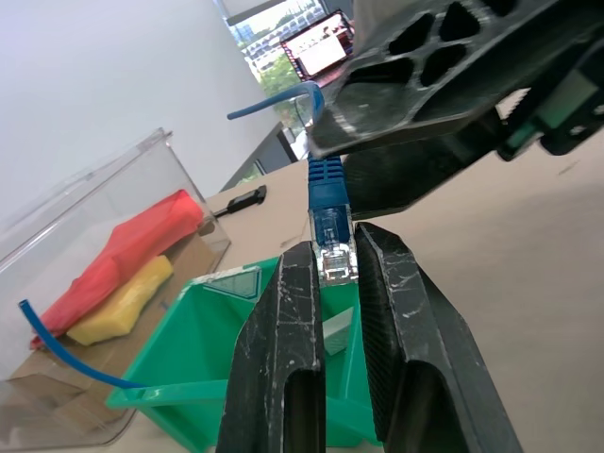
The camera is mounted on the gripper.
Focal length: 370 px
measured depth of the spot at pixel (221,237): 51.5 centimetres
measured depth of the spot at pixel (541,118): 10.0 centimetres
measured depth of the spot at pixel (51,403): 31.4 centimetres
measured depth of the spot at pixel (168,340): 28.2 centimetres
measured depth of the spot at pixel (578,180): 29.2 centimetres
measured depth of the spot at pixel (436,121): 6.5 centimetres
